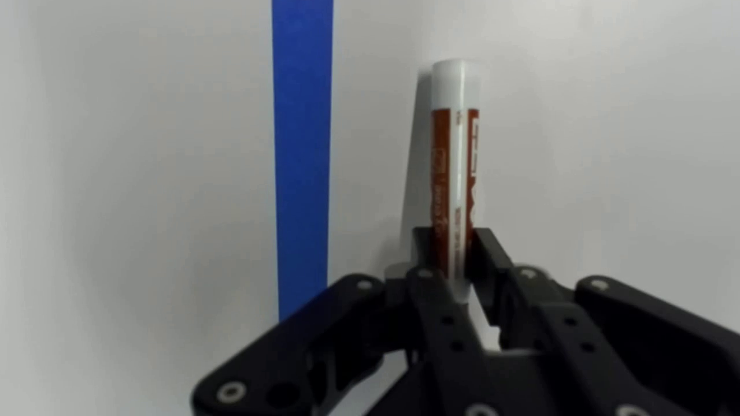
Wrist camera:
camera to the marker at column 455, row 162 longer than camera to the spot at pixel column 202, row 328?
Nope.
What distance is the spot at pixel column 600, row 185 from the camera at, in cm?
Approximately 18.3 cm.
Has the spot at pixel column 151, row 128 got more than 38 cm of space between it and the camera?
Nope.
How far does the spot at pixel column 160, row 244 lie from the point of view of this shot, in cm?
Approximately 19.6 cm.
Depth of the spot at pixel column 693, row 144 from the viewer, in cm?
Approximately 17.6 cm.
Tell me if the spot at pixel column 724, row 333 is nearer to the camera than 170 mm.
Yep.
